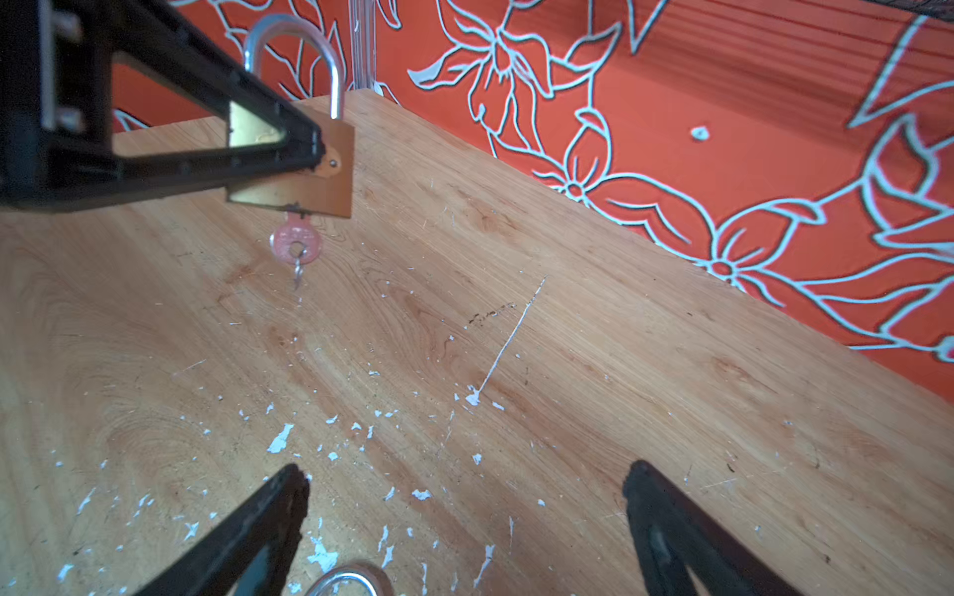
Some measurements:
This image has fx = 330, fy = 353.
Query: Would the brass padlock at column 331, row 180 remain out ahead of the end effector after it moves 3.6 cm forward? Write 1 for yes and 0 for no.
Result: 1
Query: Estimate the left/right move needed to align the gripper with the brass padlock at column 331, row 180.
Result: Roughly 5.6 cm to the left.
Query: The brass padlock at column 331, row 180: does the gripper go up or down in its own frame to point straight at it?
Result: Shift up.
